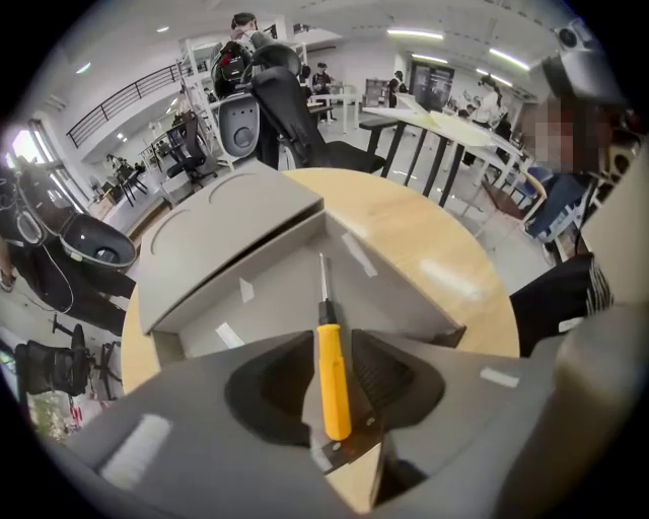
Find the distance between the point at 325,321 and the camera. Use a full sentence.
Measured from the camera, the point at 325,321 is 12.9 centimeters away.
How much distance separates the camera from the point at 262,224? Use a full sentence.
The depth at the point at 262,224 is 14.6 centimeters.
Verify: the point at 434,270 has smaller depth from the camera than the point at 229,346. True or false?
false
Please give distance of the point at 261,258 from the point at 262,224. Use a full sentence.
The point at 261,258 and the point at 262,224 sit about 3.5 centimeters from each other.
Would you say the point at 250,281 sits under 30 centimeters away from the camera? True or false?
true
